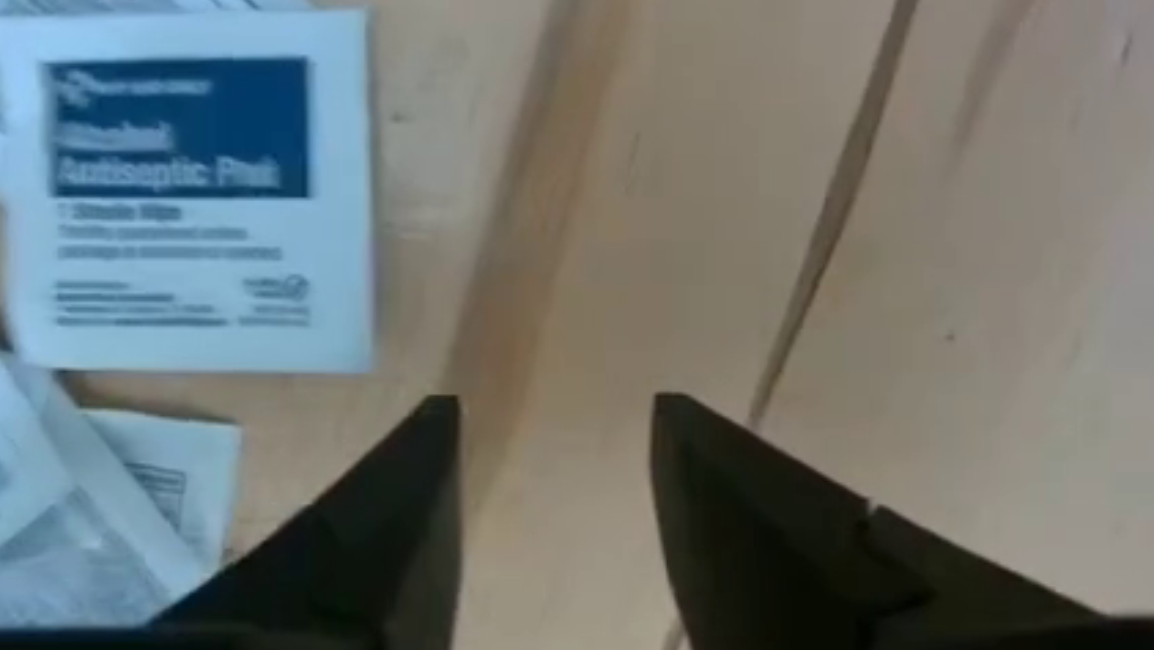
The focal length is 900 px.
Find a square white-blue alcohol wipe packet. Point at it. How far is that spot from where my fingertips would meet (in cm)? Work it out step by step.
Where the fingertips would meet: at (579, 449), depth ≈ 10.9 cm
Square white-blue alcohol wipe packet: at (187, 218), depth ≈ 12.3 cm
Forward = object depth - fingertip depth = 12.3 - 10.9 = 1.4 cm
Right of the fingertips ≈ -5.3 cm
Down from the fingertips ≈ -3.0 cm
Straight-line distance = √(forward² + right² + down²) = √(1.4² + (-5.3)² + (-3.0)²) = 6.2 cm
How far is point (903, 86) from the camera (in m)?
0.118
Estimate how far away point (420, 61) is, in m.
0.120
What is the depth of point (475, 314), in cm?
12.5
